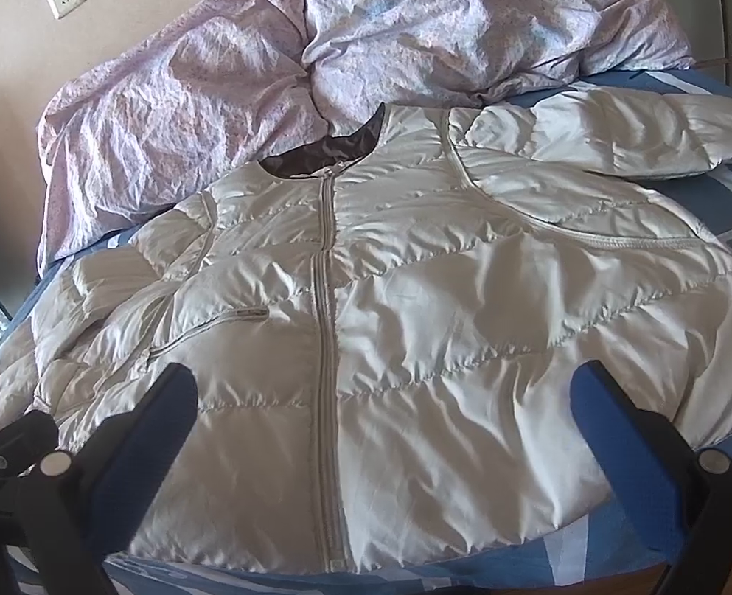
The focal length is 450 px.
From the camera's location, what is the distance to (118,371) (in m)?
0.37

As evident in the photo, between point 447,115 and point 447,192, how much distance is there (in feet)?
0.60

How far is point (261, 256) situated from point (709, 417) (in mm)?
377

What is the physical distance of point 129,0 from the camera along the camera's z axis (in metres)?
0.61

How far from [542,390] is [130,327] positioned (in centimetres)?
37.9

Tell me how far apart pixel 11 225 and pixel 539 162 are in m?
1.27

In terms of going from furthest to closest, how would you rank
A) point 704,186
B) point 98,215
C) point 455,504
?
point 98,215 > point 704,186 > point 455,504

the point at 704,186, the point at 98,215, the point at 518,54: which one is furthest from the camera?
the point at 98,215

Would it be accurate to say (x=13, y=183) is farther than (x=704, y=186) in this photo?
Yes

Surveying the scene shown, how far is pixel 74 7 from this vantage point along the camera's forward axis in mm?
602

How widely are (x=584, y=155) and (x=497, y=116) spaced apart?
0.563 feet

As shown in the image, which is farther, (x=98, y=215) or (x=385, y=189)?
(x=98, y=215)

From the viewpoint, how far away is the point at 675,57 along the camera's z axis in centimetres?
50.4

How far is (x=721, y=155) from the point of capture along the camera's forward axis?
1.023 feet

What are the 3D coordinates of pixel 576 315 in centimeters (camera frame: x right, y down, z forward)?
(13.0, 1.4, 26.0)

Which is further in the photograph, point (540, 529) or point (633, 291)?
point (633, 291)

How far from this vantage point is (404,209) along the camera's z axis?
0.42 meters

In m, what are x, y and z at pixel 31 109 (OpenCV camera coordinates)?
(-0.758, -0.386, 0.741)

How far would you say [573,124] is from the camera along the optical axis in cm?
41.0

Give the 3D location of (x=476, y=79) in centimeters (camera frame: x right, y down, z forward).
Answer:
(15.7, -30.7, 57.6)

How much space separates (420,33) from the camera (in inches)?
21.59

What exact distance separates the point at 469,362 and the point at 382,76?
0.46 m

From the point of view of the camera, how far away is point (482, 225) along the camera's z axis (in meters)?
0.36
